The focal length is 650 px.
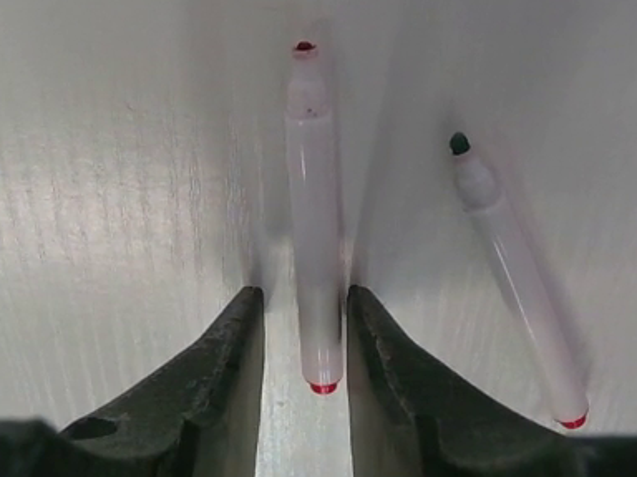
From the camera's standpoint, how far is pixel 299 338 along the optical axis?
157mm

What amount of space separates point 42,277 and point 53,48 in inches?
2.14

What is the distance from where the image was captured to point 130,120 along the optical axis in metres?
0.126

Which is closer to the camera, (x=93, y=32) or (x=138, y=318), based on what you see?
(x=93, y=32)

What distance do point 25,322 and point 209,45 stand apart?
3.28 inches

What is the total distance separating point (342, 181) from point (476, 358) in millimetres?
60

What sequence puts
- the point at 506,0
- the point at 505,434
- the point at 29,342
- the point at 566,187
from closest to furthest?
the point at 505,434
the point at 506,0
the point at 566,187
the point at 29,342

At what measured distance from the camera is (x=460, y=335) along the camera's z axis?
15.6 cm

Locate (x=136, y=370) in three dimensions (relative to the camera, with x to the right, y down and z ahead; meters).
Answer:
(-0.046, 0.033, 0.163)

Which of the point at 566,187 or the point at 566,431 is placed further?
the point at 566,431

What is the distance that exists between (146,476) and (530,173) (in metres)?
0.109

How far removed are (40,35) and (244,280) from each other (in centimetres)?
6.6

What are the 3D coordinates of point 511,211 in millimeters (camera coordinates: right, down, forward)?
(40, -6, 136)

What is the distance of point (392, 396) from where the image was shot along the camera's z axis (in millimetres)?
86

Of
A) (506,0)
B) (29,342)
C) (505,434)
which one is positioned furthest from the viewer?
(29,342)

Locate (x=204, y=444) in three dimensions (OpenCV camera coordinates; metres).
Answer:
(-0.012, 0.022, 0.070)

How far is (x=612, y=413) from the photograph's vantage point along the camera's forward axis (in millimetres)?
171

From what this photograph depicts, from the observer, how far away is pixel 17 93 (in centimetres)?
12.3

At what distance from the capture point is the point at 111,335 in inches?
6.16

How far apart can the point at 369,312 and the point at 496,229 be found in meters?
0.035

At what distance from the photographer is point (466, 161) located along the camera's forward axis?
0.129 meters

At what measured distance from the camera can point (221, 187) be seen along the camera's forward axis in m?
0.134
